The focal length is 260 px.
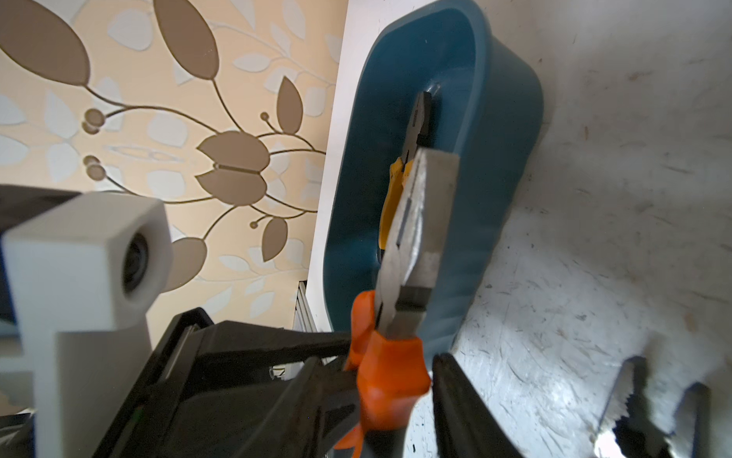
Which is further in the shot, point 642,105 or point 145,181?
point 145,181

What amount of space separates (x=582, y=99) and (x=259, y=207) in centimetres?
62.5

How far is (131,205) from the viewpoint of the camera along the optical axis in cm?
8.2

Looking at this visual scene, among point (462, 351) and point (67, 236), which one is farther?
point (462, 351)

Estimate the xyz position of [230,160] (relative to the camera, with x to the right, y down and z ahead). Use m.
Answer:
(-0.297, -0.142, 0.582)

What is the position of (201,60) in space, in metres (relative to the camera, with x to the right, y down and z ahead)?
(-0.321, -0.308, 0.515)

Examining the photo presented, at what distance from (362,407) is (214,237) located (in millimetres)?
634

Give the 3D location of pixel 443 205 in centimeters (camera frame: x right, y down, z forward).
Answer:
(2.2, -0.6, 7.4)

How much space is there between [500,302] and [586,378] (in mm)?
52

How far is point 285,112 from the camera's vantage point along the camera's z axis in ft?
1.946

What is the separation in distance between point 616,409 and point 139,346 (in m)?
0.191

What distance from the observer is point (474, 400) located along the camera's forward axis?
0.066 m

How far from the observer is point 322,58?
587 mm

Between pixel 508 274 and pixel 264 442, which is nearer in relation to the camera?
pixel 264 442

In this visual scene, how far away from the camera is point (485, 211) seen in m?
0.143

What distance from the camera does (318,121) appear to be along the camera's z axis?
62.5 centimetres

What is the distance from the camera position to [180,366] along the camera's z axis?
11.6cm

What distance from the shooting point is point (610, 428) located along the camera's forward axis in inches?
3.98

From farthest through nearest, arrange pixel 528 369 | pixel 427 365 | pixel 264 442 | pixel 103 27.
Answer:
1. pixel 103 27
2. pixel 427 365
3. pixel 528 369
4. pixel 264 442

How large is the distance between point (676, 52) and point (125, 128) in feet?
2.352

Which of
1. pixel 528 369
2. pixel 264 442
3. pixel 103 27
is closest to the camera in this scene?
pixel 264 442

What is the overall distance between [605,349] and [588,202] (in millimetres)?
63

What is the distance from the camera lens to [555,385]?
13.4 centimetres
